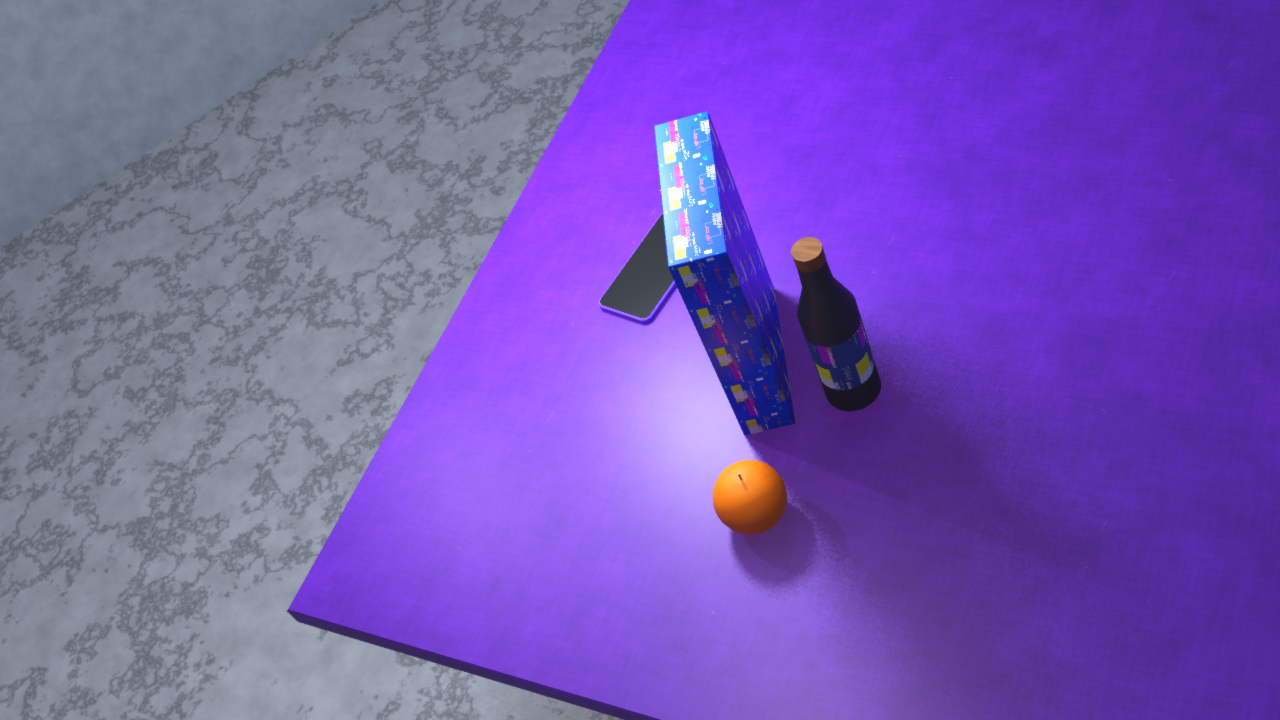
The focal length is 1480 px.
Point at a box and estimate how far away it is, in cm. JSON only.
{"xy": [722, 273], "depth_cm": 137.4}
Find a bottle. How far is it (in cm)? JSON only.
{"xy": [834, 331], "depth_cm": 145.0}
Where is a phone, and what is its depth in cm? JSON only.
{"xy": [642, 280], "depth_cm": 174.7}
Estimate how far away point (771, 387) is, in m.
1.515
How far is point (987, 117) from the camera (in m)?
1.744
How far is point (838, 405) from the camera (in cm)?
155.5
